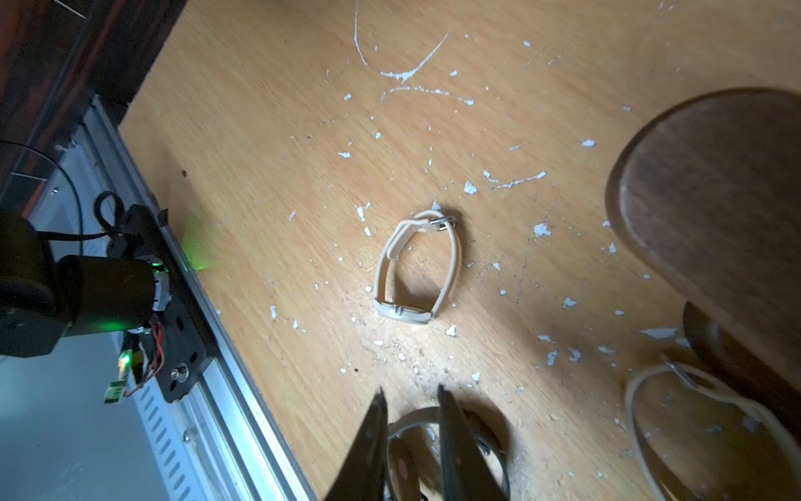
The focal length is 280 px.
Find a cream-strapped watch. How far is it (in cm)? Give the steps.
Pixel: (426, 221)
Endpoints: (403, 321), (431, 210)
Apparent size = sqrt((431 - 403)^2 + (321 - 210)^2) = 114 px
True size: about 7.0 cm
Depth = focal length * true size / apparent size = 280 * 7.0 / 114 = 17.2 cm
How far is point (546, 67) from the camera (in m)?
0.172
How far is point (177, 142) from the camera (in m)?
0.312
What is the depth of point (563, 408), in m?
0.150
